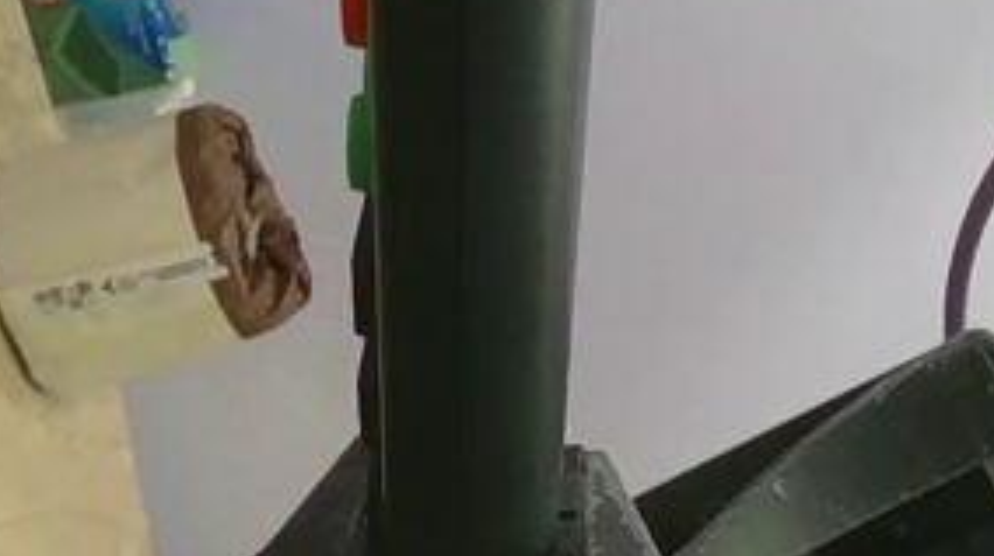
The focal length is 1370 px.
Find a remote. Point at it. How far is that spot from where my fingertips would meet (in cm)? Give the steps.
Where the fingertips would meet: pixel (482, 467), depth ≈ 14.8 cm
Remote: pixel (467, 57), depth ≈ 8.1 cm
Ahead = object depth - fingertip depth = 8.1 - 14.8 = -6.7 cm
Right of the fingertips ≈ 0.3 cm
Down from the fingertips ≈ -3.5 cm
Straight-line distance = √(ahead² + right² + down²) = √((-6.7)² + 0.3² + (-3.5)²) = 7.6 cm
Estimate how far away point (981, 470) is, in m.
0.24
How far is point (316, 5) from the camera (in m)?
0.83
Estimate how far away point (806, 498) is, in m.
0.23
